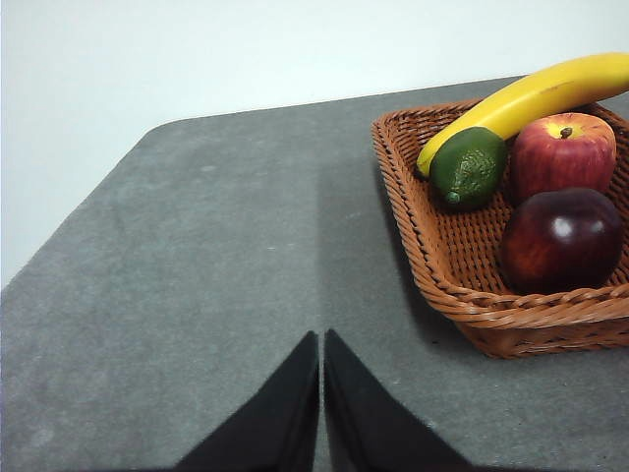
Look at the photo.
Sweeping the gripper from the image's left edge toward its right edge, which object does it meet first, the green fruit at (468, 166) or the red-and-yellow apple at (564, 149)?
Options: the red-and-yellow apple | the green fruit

the green fruit

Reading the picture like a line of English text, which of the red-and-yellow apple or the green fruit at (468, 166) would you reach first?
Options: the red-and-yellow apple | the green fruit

the green fruit

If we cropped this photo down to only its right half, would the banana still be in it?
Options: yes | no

yes

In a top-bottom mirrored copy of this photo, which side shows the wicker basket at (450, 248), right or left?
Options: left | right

right

